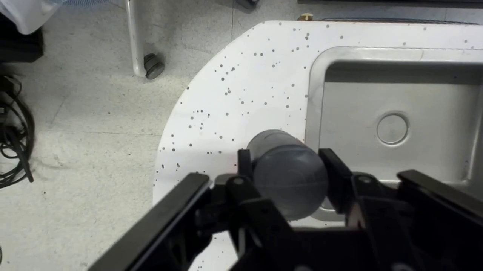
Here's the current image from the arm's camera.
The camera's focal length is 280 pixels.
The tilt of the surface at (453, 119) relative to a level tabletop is 2°.
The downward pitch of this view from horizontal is 81°.
